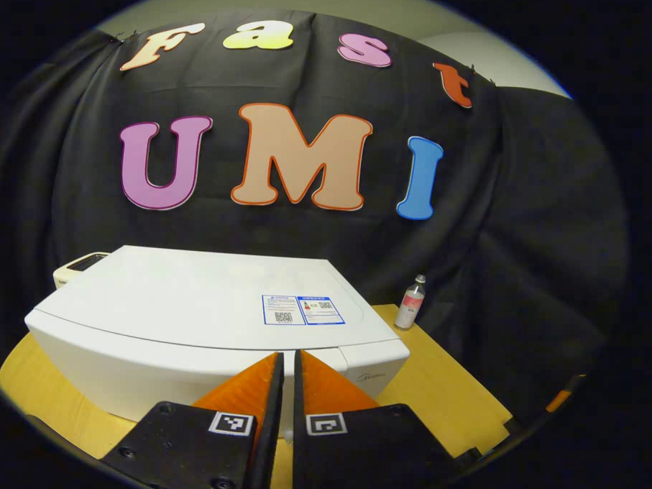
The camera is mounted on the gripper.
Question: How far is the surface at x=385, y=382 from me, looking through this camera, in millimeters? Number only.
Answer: 199

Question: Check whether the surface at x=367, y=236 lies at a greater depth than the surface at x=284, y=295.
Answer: yes

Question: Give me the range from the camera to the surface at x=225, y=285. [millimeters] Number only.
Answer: 248

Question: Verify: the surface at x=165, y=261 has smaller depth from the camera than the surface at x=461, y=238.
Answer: yes

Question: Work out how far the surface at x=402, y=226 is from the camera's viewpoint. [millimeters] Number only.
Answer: 698

